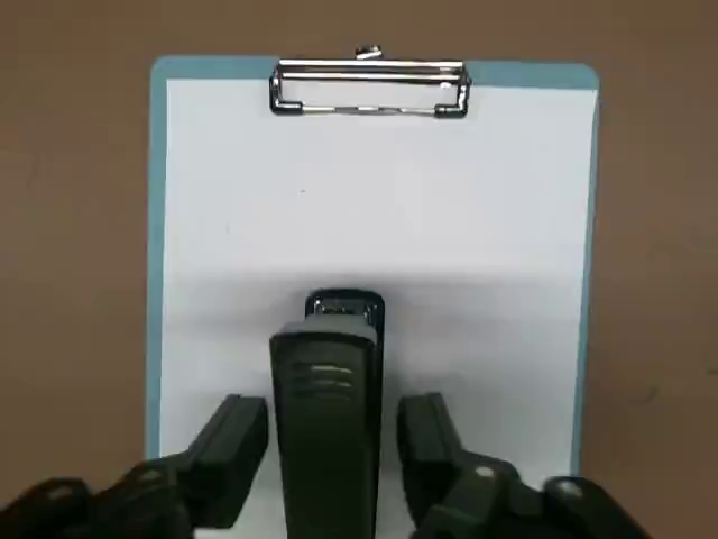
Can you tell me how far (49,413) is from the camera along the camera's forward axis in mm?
225

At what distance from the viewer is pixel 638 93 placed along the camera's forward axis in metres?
0.210

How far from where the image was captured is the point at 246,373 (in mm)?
219

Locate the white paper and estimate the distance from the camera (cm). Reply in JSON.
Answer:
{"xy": [370, 190], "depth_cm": 21.3}

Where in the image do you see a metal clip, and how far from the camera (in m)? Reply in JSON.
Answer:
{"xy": [368, 89], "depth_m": 0.210}

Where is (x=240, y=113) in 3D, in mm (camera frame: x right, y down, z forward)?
(-60, -79, 214)

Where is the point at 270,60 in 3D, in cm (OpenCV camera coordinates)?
(-4.5, -10.6, 21.3)

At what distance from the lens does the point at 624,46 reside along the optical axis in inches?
8.23

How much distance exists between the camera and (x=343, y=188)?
0.213 m

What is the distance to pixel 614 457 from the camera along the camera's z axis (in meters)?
0.217

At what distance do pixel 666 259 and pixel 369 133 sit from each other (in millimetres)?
159

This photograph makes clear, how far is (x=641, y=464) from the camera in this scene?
21.7cm

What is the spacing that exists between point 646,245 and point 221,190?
212mm

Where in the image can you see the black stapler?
[324,416]

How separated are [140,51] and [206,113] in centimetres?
4.8

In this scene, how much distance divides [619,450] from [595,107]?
17.1 cm

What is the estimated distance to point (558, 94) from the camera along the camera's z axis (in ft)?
0.683
